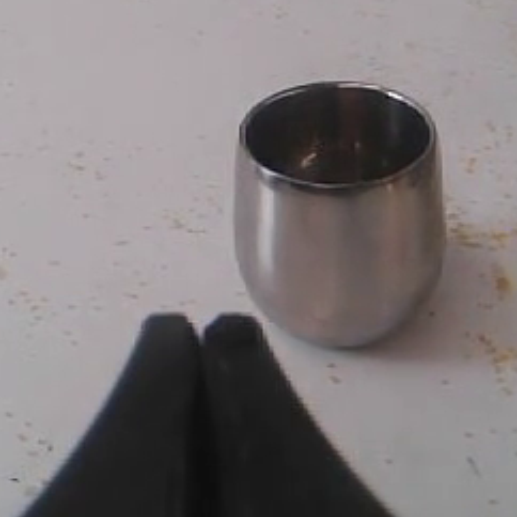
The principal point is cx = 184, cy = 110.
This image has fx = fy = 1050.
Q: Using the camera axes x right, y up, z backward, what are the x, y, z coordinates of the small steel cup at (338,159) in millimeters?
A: (57, -18, -391)
